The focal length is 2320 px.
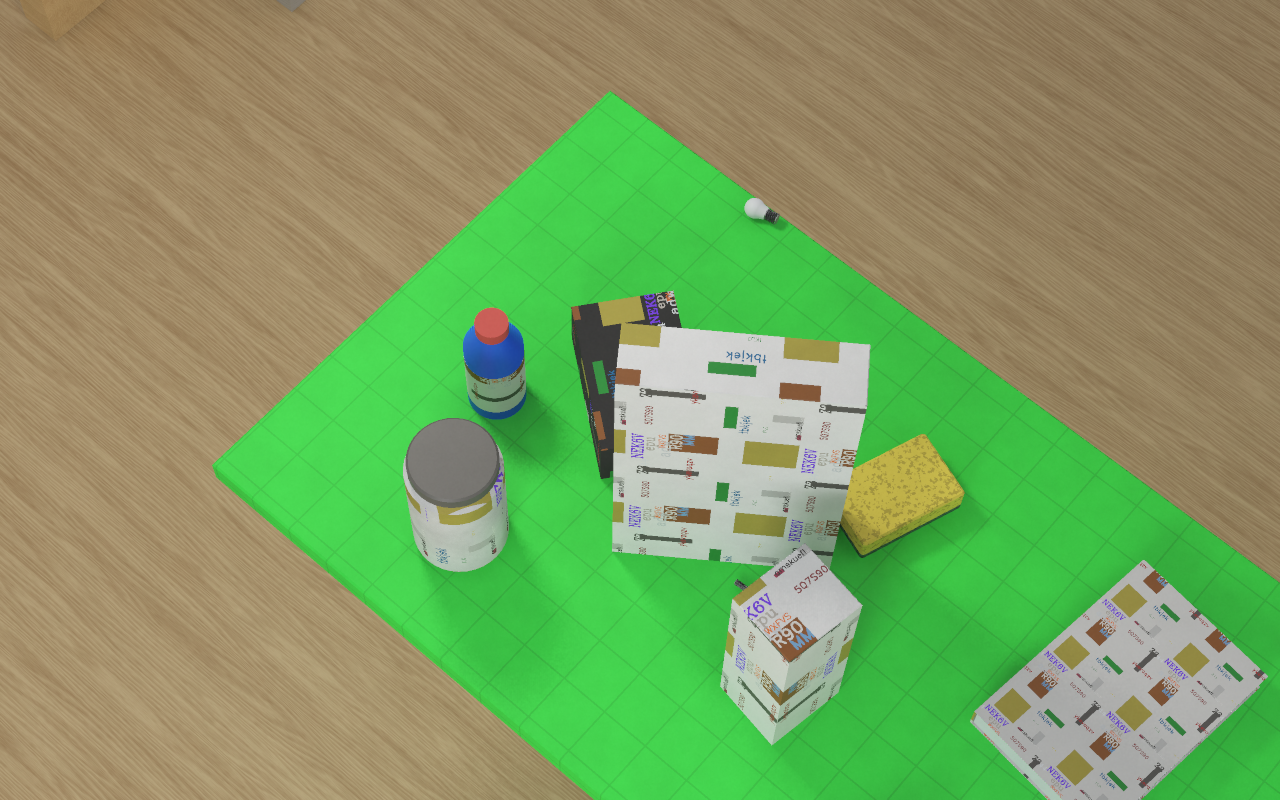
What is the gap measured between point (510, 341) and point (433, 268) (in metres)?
0.20

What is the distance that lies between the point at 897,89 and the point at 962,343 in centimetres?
40.5

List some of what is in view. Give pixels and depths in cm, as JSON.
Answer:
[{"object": "sponge", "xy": [898, 495], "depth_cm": 206.4}, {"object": "book", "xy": [1119, 695], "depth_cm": 198.6}]

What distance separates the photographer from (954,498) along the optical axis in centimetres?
206.5

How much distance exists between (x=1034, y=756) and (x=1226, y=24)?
5.357ft

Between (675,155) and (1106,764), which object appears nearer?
(1106,764)

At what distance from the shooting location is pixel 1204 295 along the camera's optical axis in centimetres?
307.4

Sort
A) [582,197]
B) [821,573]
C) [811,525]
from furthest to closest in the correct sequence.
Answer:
[582,197]
[811,525]
[821,573]

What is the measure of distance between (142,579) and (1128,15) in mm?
1569

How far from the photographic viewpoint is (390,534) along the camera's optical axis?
2.07 meters

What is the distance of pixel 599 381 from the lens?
6.813ft

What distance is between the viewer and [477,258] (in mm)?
2203

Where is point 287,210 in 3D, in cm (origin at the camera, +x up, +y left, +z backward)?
(25.4, 47.2, -310.9)

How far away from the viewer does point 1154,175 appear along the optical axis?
124.34 inches

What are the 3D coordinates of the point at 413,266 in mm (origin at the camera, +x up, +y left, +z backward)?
(177, 300, -3073)

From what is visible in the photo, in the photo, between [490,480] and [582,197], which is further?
[582,197]

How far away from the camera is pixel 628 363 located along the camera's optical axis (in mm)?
1785

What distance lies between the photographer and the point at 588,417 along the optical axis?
212.2cm
